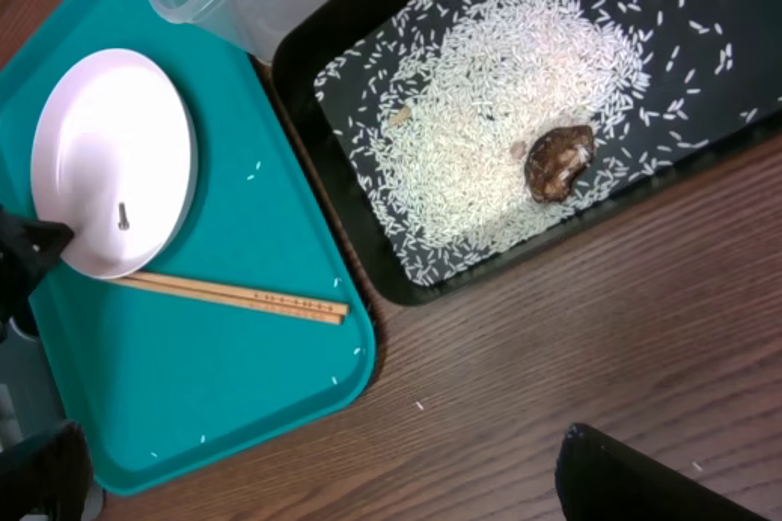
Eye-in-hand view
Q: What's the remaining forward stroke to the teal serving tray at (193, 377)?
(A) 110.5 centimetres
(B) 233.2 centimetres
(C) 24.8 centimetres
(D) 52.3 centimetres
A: C
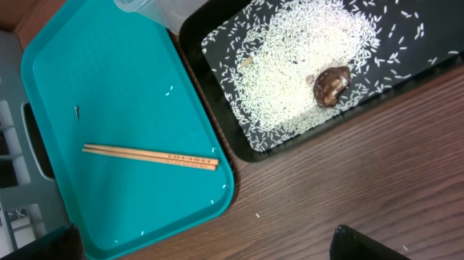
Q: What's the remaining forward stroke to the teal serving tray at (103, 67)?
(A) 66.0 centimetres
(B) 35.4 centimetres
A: B
